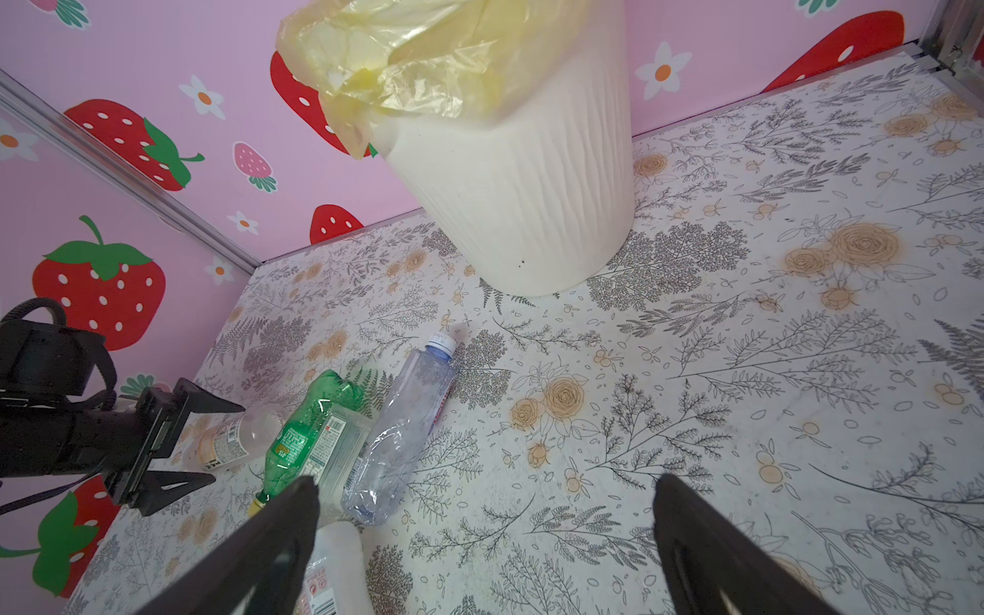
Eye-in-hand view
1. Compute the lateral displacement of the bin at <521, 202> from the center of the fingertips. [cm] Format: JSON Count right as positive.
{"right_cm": 3.3}
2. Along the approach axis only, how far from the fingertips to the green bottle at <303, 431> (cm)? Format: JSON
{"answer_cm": 22.2}
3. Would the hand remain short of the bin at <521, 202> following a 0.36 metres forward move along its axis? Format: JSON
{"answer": false}
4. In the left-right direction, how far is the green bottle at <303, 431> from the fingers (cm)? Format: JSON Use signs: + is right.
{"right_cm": -20.1}
